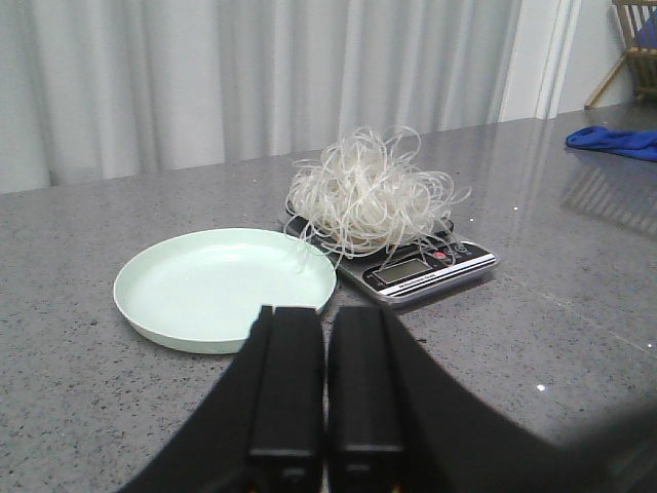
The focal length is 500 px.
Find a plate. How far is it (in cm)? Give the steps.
Location: (192, 293)
Endpoints: (114, 299), (335, 283)
Size in the image = sqrt((335 - 114)**2 + (299 - 283)**2) = 222 px
Real size ~ 17.8 cm
Depth = focal length * real size / size in the image = 500 * 17.8 / 222 = 40.1 cm
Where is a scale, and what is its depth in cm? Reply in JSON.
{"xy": [414, 276], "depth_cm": 44.3}
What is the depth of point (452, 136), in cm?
102.2
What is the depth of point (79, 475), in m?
0.28
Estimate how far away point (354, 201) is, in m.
0.46
